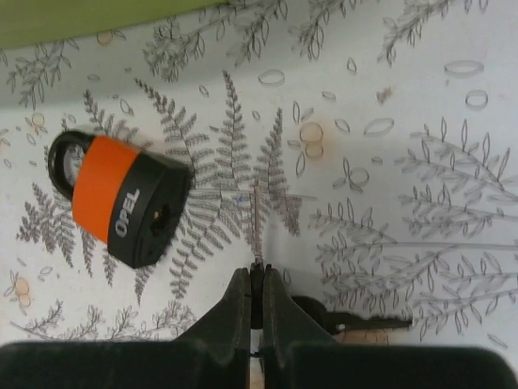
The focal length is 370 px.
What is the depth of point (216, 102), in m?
0.15
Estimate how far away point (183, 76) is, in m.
0.15
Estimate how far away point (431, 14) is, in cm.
12.2
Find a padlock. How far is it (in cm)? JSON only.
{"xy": [127, 195], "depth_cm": 14.2}
